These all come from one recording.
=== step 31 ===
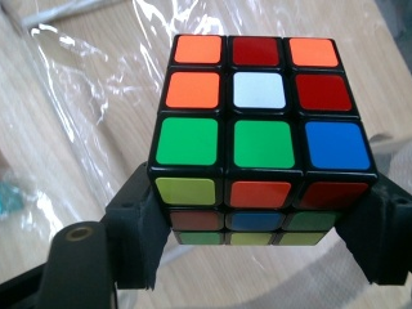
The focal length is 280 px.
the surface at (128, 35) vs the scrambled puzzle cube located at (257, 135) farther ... The surface at (128, 35).
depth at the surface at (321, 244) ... 275 millimeters.
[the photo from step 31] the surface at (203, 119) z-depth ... 76 millimeters.
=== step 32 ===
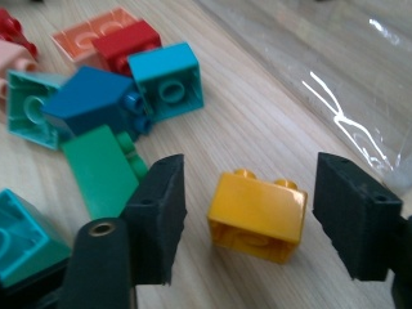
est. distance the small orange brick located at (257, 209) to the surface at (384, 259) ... 39 millimeters.
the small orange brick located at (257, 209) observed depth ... 93 millimeters.
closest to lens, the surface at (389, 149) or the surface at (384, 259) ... The surface at (384, 259).
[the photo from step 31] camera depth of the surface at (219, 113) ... 77 millimeters.
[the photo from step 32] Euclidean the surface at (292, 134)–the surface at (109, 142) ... 92 millimeters.
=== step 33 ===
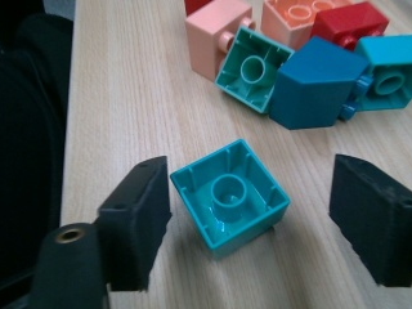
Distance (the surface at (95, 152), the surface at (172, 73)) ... 64 millimeters.
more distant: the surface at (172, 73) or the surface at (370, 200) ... The surface at (172, 73).
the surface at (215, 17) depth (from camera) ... 142 millimeters.
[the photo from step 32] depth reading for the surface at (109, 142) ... 114 millimeters.
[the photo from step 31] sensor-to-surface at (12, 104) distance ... 251 millimeters.
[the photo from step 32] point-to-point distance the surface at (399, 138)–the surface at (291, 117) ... 58 millimeters.
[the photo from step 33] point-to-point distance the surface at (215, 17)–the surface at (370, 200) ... 115 millimeters.
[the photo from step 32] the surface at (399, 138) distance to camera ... 141 millimeters.
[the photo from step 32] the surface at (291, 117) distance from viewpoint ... 154 millimeters.
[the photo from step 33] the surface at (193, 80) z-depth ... 163 millimeters.
